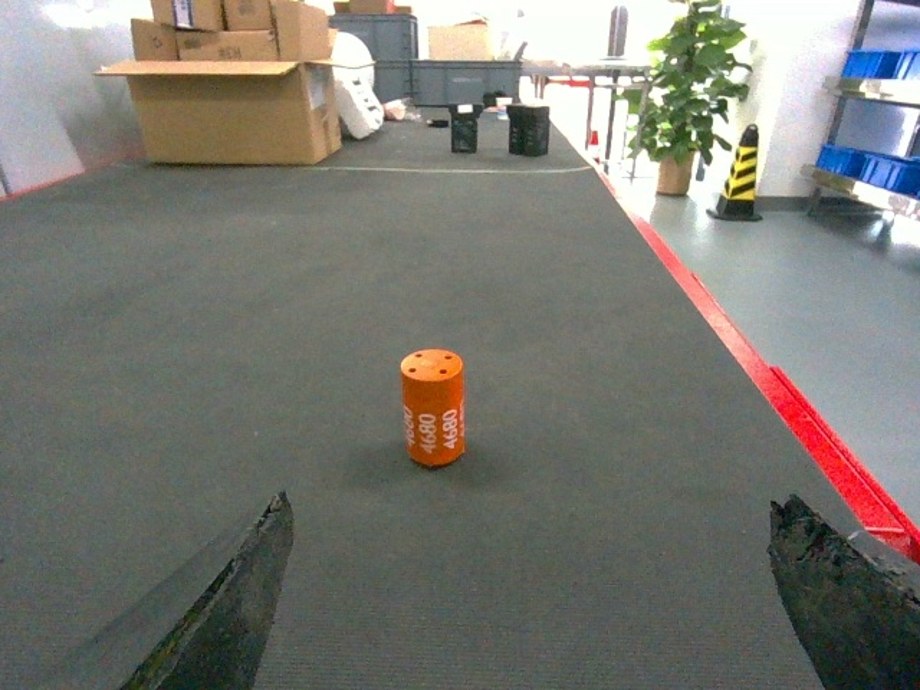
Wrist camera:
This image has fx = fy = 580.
<question>From the camera, how far is the orange cap?</question>
<answer>About 40.3 centimeters</answer>
<question>Distance between the red border strip and the orange cap please</question>
<answer>About 31.8 centimeters</answer>
<question>Guess the length of the orange cap.</question>
<answer>About 8.8 centimeters</answer>
<question>How far away from the viewer does the red border strip sit?</question>
<answer>About 48.0 centimeters</answer>
<question>Is the breadth of the orange cap smaller than 2 centimeters?</question>
<answer>No</answer>
